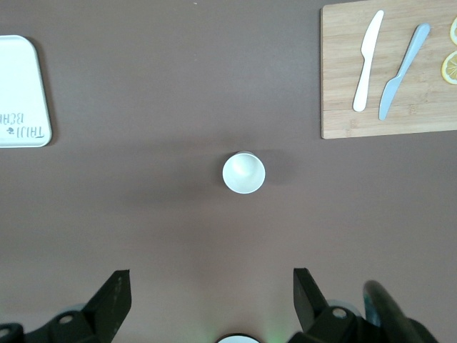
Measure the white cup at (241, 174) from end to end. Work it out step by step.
Physical size ≈ 8.5 cm
Opposite edges: (229, 188), (258, 158)
Size in the image = √((258 - 229)² + (188 - 158)²) = 42 px
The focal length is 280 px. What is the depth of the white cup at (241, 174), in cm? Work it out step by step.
Depth = focal length · physical size / size in the image = 280 · 8.5 / 42 = 56.7 cm
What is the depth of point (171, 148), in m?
0.583
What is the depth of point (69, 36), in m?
0.539
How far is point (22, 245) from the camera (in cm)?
66.4
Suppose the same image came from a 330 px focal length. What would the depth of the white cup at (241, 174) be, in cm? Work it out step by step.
Depth = focal length · physical size / size in the image = 330 · 8.5 / 42 = 66.8 cm
